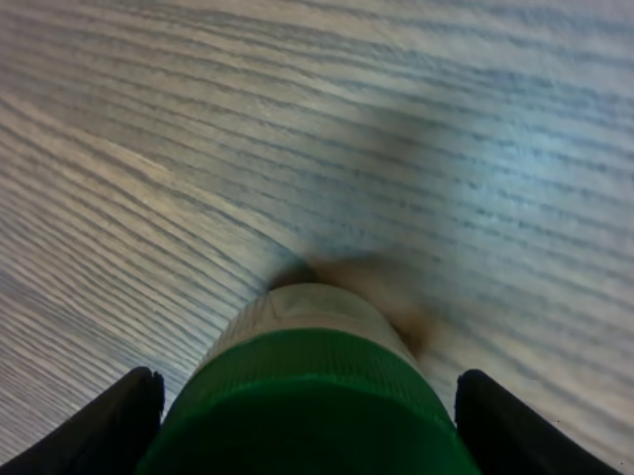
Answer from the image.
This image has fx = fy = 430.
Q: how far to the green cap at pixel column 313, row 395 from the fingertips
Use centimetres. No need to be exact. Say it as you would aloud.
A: Two centimetres.
